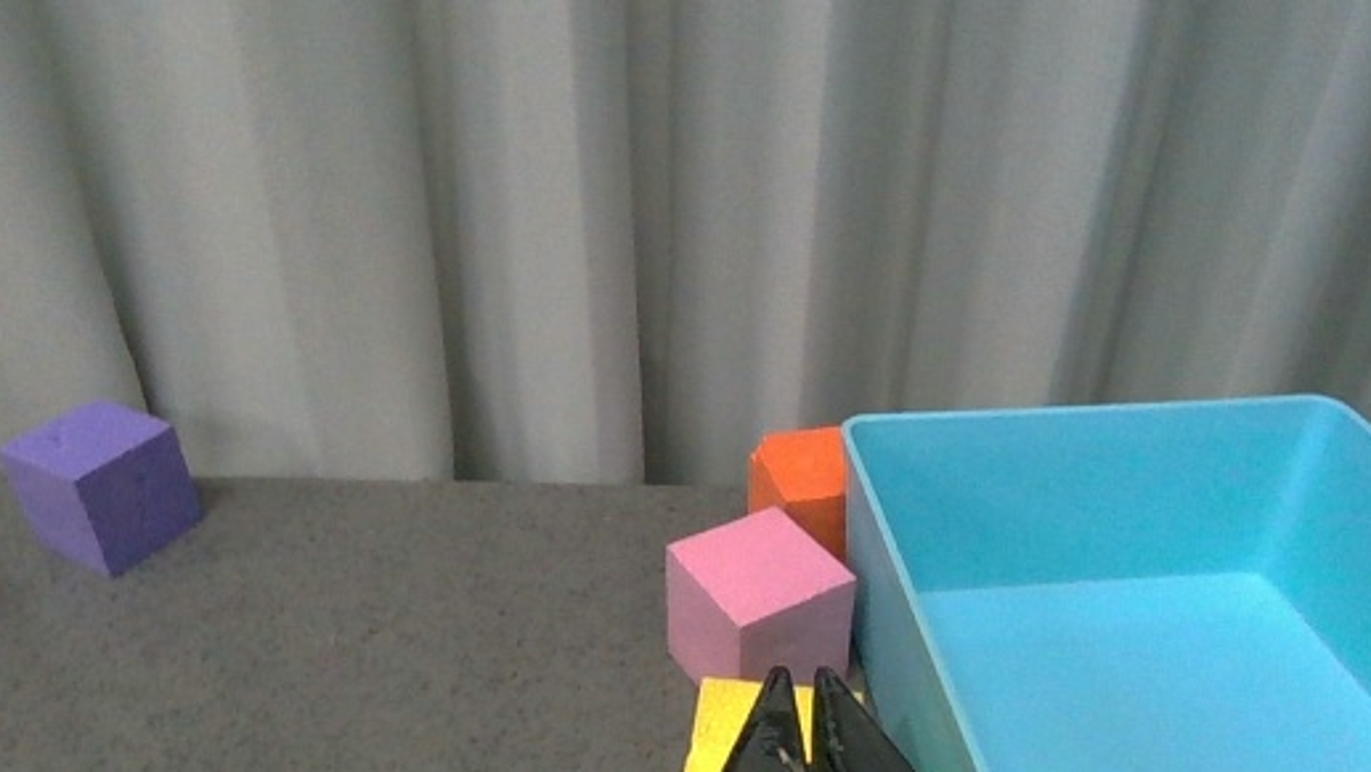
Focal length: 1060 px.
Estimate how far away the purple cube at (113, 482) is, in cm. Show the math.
Physical size ≈ 8.7 cm
Edges: (30, 524), (180, 449)
Size in the image = sqrt((180 - 30)^2 + (524 - 449)^2) = 168 px
Depth = focal length * physical size / size in the image = 1060 * 8.7 / 168 = 54.9 cm
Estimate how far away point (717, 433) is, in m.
0.647
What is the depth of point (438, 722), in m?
0.458
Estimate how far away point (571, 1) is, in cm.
48.0
